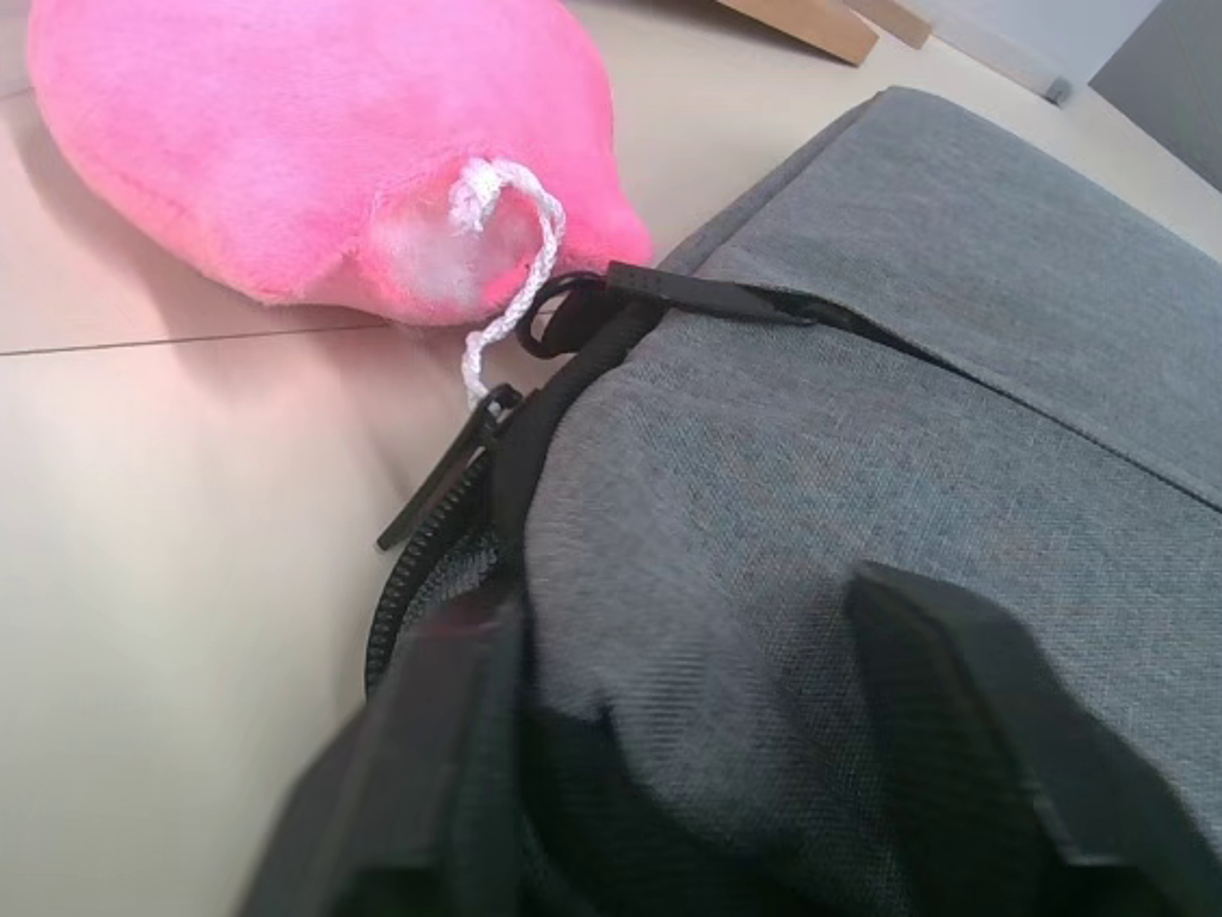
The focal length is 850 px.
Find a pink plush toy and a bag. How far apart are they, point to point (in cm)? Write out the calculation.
Pink plush toy: pixel (397, 161), depth ≈ 13.1 cm
Bag: pixel (971, 781), depth ≈ 6.4 cm
Gap across the image ≈ 9.7 cm
Depth gap = 13.1 - 6.4 = 6.7 cm
Distance = √(gap across the image² + depth gap²) = √(9.7² + 6.7²) = 11.8 cm
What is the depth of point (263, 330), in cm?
14.2
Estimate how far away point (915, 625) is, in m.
0.074
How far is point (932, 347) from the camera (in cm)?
13.5
